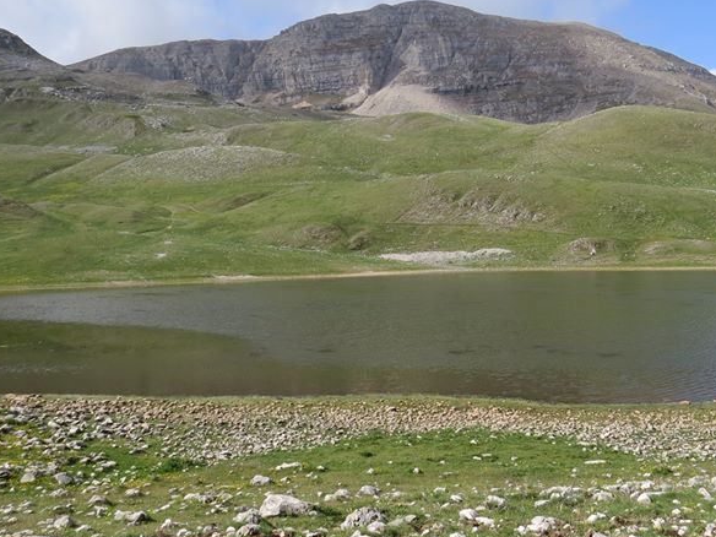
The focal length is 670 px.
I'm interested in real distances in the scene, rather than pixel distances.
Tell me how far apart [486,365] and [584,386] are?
829cm

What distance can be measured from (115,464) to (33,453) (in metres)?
3.71

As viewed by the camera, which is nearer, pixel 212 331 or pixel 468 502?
pixel 468 502

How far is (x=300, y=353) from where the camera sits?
55.4 metres

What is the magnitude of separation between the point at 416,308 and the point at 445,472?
5193 cm

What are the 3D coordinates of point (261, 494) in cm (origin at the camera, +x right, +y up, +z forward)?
(-296, -712, 2149)

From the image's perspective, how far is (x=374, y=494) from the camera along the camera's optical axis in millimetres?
20970

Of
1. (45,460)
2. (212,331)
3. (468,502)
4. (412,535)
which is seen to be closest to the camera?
(412,535)

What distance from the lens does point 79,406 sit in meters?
39.7

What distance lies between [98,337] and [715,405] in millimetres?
53808

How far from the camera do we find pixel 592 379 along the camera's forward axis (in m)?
43.2

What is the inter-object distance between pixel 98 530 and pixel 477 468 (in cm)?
1327

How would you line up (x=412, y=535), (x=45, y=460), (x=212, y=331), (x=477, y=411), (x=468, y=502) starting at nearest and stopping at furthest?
(x=412, y=535)
(x=468, y=502)
(x=45, y=460)
(x=477, y=411)
(x=212, y=331)

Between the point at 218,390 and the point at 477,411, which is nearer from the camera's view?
the point at 477,411

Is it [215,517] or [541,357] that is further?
[541,357]

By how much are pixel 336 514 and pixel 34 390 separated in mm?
35842

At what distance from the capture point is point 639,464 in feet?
80.2

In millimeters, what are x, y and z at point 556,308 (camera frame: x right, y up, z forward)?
(22369, -4572, 73442)

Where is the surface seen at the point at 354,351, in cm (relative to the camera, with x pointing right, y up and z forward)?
(-14, -685, 5530)

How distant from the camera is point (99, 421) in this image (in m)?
35.6

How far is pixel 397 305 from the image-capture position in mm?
78791

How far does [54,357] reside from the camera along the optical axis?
189ft

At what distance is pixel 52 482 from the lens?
2449 centimetres
